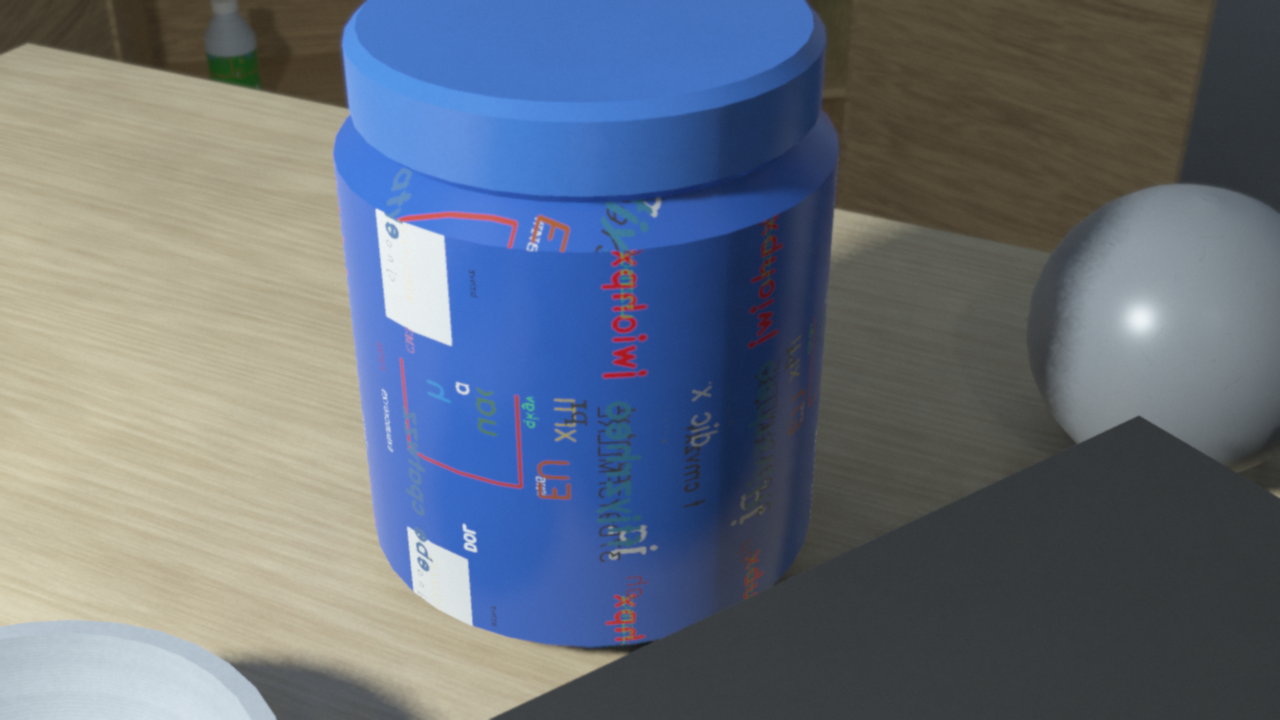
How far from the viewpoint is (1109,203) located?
0.290m

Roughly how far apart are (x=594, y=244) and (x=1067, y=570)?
0.267ft

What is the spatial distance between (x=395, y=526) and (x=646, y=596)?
4.5 centimetres

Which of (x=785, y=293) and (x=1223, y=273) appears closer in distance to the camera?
(x=785, y=293)

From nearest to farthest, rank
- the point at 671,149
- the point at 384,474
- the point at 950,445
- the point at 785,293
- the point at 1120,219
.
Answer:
1. the point at 671,149
2. the point at 785,293
3. the point at 384,474
4. the point at 1120,219
5. the point at 950,445

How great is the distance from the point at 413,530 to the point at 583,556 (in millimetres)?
32

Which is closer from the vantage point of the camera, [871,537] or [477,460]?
[477,460]

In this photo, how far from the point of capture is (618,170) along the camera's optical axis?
8.22 inches

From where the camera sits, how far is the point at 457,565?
249 millimetres

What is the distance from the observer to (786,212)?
0.731 feet

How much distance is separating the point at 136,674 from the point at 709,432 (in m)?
0.093

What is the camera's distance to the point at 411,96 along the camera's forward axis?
0.211 m

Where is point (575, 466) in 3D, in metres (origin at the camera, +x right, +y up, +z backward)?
(-0.010, -0.016, -0.231)

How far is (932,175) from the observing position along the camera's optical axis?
189.9 centimetres

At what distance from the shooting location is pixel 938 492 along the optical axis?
296mm

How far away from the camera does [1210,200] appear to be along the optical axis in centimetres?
27.6

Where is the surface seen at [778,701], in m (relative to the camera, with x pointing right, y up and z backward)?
(0.018, -0.043, -0.194)

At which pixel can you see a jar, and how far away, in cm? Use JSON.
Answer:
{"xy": [588, 302], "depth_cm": 21.5}
